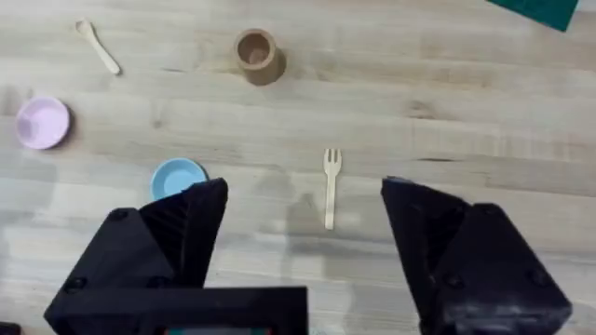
Q1. Would you mind estimating how wide the pink plate located at x=42, y=122 is? Report lengths in metres. Tell me briefly.
A1. Close to 0.083 meters.

Q2. What's the range from the camera to the tan wooden cup located at x=255, y=55? Report lengths in metres. Tell me briefly.
A2. About 0.486 meters.

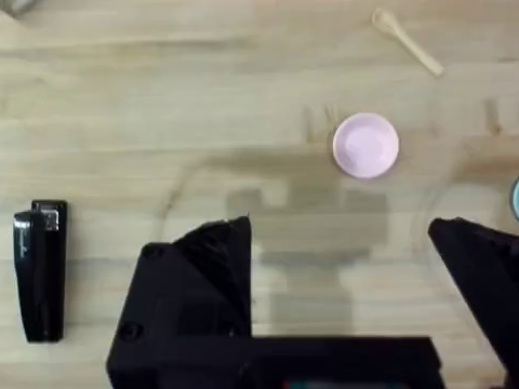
Q3. Would you mind estimating how wide the black stapler located at x=40, y=269 is? Report lengths in metres. Tell me briefly.
A3. Close to 0.057 meters.

Q4. What's the range from the camera to the black stapler located at x=40, y=269? Report lengths in metres. Tell me briefly.
A4. About 0.470 meters.

